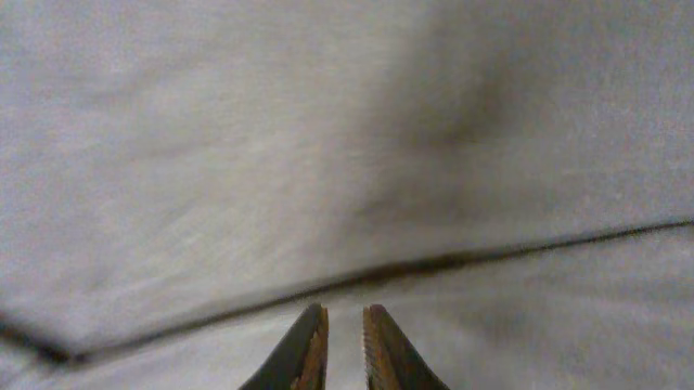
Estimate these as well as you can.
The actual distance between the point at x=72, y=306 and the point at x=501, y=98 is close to 27.0 centimeters.
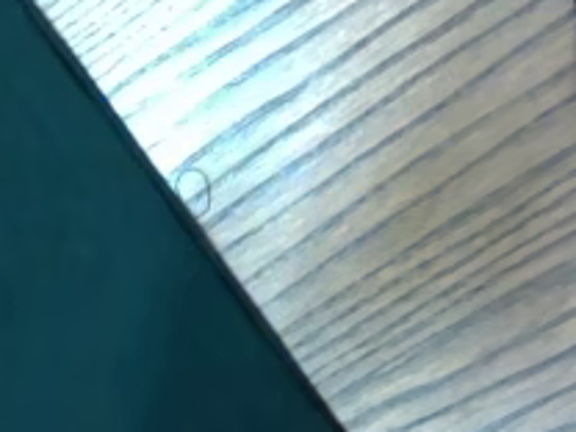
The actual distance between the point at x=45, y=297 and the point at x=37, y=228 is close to 2.3 centimeters.
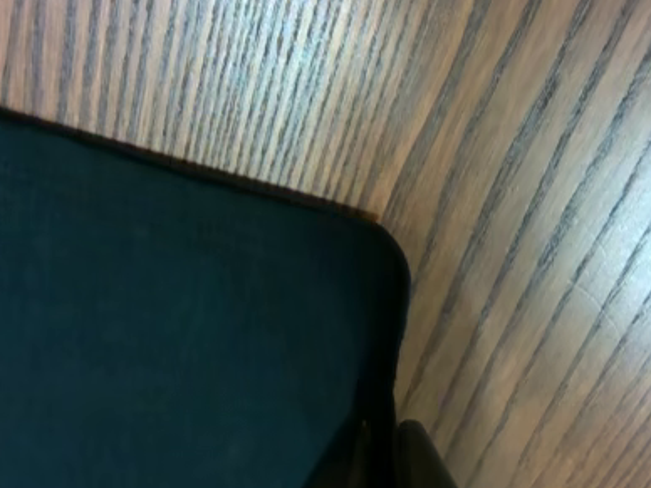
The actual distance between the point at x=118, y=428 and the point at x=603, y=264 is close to 16.1 centimeters.
